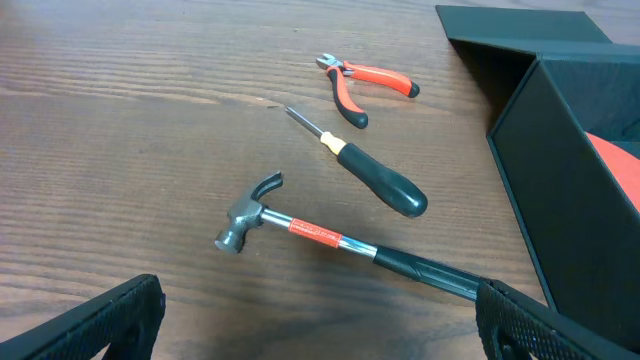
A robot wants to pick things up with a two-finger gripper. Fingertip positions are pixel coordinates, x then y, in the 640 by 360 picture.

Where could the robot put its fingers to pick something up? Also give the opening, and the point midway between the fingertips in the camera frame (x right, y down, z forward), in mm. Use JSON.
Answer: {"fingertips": [[347, 185], [380, 157]], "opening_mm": 39, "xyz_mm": [33, -8, 252]}

